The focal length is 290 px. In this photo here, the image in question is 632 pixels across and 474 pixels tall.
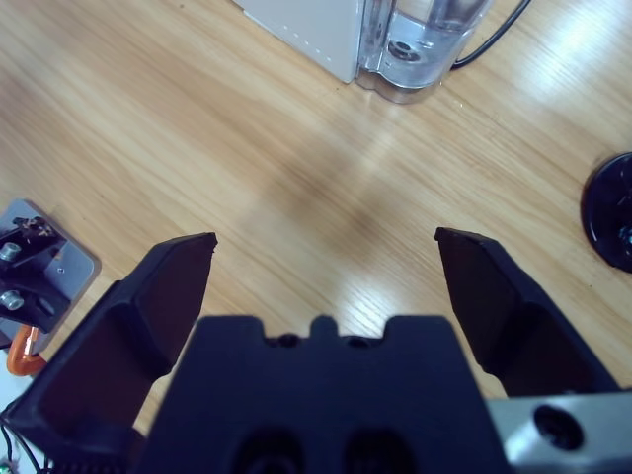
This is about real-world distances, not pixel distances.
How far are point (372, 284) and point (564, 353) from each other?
198 millimetres

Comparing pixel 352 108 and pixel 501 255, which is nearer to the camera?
pixel 501 255

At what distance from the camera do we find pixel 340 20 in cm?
20.5

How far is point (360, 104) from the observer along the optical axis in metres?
0.271

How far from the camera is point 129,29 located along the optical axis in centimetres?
28.1

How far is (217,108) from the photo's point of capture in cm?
27.5

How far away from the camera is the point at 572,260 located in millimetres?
259

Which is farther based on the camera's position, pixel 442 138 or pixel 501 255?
pixel 442 138

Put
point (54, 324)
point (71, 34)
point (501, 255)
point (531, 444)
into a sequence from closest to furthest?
point (531, 444) < point (501, 255) < point (54, 324) < point (71, 34)

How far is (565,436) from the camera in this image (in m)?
0.048

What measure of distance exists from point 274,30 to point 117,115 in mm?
169

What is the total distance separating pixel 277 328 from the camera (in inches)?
10.44

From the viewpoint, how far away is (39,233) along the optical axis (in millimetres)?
247

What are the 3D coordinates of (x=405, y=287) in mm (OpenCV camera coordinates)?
(73, 33, 263)

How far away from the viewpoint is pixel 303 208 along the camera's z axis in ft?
0.883

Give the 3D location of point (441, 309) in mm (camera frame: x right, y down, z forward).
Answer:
(105, 53, 261)

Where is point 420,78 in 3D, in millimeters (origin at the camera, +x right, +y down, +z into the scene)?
(78, -139, 235)

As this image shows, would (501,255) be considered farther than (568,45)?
No

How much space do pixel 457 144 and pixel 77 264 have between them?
0.364 metres

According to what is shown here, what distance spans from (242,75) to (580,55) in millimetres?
319

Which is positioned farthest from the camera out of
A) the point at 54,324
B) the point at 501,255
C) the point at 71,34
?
the point at 71,34

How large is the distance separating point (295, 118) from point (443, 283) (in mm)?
203

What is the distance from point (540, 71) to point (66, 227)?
468 millimetres
